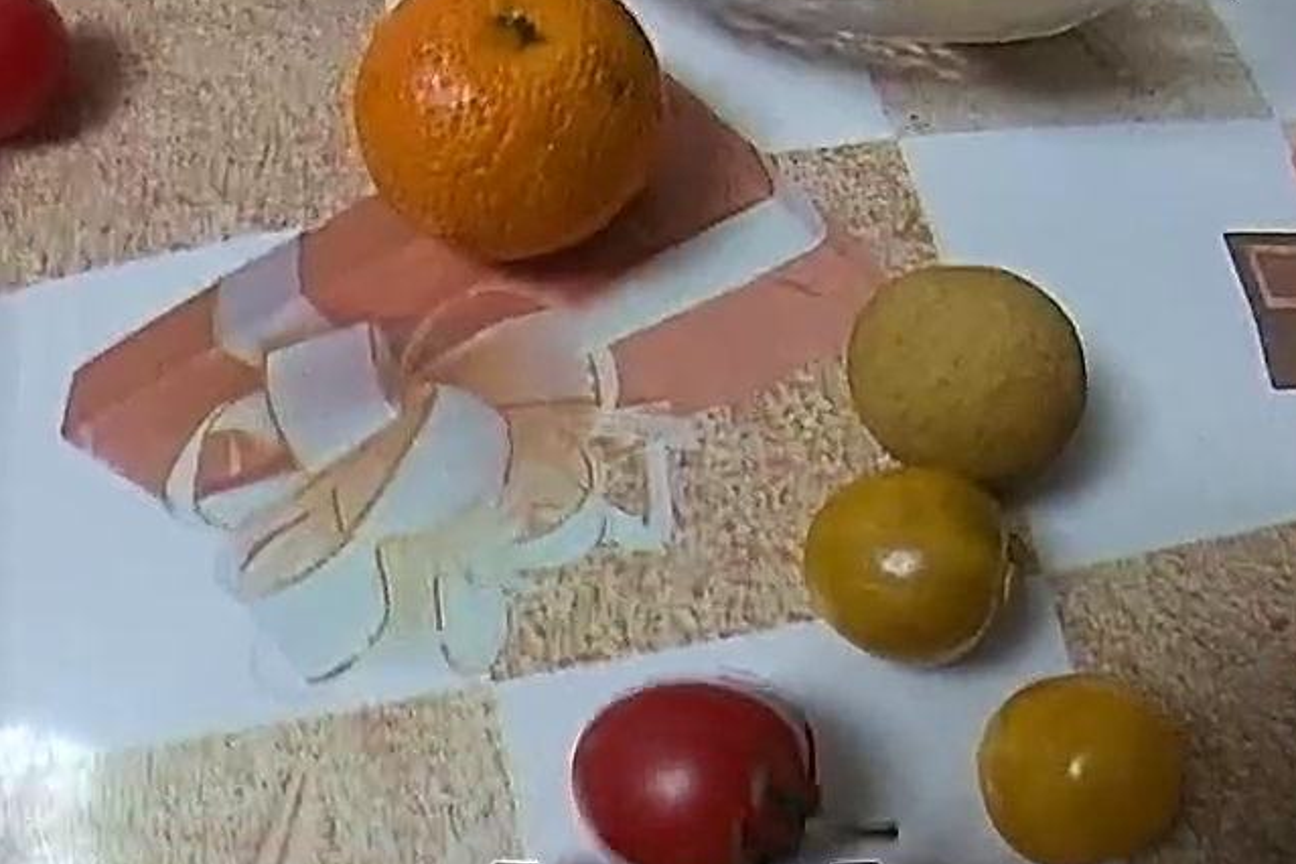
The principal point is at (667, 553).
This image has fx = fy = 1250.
From the gripper camera's point of view, where exactly is the mandarin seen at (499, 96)? Please answer with x, y, z in inches using the axes x right, y up, z backward.
=> (-0.8, 2.1, -5.0)
